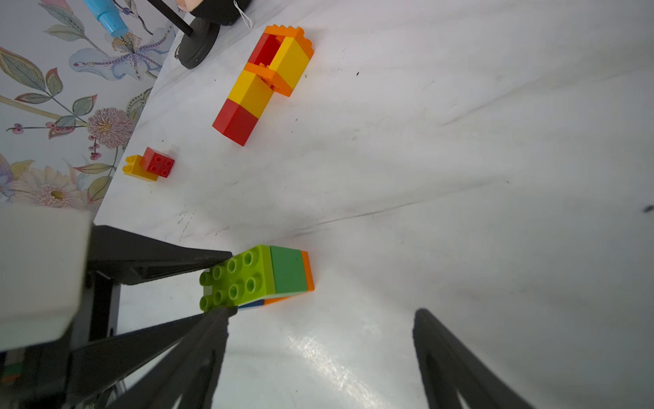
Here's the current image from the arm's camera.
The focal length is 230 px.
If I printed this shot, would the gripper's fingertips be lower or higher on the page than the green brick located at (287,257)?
lower
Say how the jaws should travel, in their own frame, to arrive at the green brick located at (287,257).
2.5 cm to the left; 2.4 cm down; 6.8 cm forward
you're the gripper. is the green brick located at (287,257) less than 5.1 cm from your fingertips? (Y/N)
N
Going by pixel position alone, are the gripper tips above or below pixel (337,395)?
above
